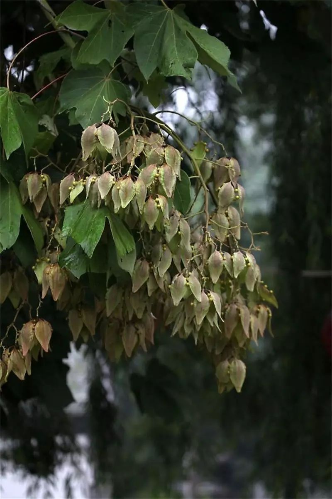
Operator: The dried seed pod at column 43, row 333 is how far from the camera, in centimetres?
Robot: The dried seed pod at column 43, row 333 lies at roughly 194.1 cm from the camera.
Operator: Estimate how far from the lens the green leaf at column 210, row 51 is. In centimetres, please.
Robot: The green leaf at column 210, row 51 appears at a camera distance of 201.7 cm.
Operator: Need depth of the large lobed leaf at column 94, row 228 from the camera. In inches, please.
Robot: The large lobed leaf at column 94, row 228 lies at roughly 71.7 in from the camera.
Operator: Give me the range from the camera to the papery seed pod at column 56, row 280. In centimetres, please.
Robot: The distance between the lens and the papery seed pod at column 56, row 280 is 191.1 cm.
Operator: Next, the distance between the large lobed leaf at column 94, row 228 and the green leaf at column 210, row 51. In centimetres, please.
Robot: The straight-line distance between the large lobed leaf at column 94, row 228 and the green leaf at column 210, row 51 is 44.5 cm.
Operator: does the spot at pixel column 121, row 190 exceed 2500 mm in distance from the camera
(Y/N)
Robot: N
